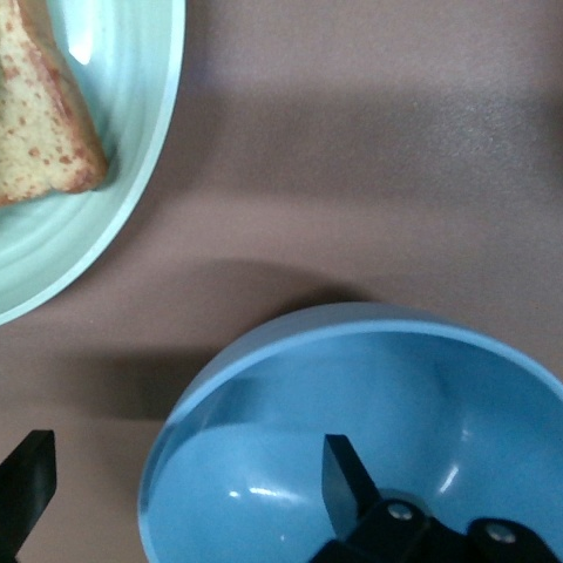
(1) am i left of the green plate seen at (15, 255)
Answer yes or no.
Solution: No.
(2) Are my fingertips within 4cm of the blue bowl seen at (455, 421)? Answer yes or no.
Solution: No.
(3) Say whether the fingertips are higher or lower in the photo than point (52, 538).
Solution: Higher.
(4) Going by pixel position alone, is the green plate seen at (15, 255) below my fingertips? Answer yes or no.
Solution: No.
